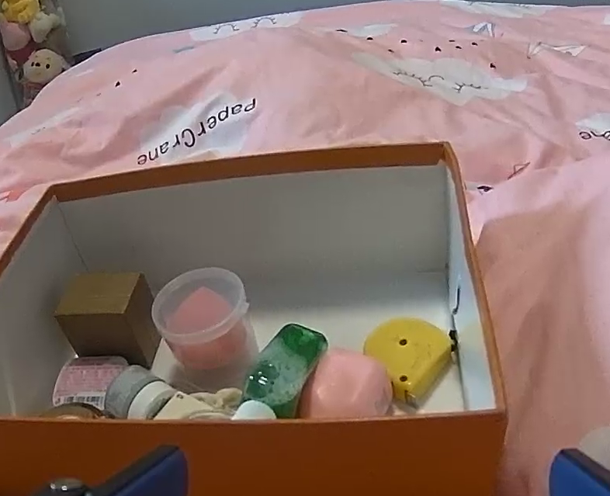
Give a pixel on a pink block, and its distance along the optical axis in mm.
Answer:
(344, 386), 320 mm

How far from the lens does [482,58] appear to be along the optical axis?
2.835 feet

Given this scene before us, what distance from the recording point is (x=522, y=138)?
0.603 metres

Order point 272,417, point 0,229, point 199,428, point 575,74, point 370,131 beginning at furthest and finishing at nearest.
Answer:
point 575,74 → point 370,131 → point 0,229 → point 272,417 → point 199,428

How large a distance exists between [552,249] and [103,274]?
1.032 ft

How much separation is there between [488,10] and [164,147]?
84.4 cm

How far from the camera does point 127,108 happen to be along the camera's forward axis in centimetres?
75.9

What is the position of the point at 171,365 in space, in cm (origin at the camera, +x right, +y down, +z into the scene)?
(-9.8, 8.3, 41.2)

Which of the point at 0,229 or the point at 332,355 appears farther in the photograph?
the point at 0,229

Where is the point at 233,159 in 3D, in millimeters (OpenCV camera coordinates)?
(-50, -61, 399)

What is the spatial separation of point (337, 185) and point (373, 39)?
2.020ft

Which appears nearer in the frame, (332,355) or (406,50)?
(332,355)

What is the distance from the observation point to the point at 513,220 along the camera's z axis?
0.391m

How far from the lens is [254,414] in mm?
289

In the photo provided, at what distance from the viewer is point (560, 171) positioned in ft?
1.396

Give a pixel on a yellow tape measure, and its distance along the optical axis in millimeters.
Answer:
(406, 354), 362 millimeters

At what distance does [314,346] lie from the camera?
1.128ft

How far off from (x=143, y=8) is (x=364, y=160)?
204.3 cm

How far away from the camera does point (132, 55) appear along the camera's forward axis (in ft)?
3.902
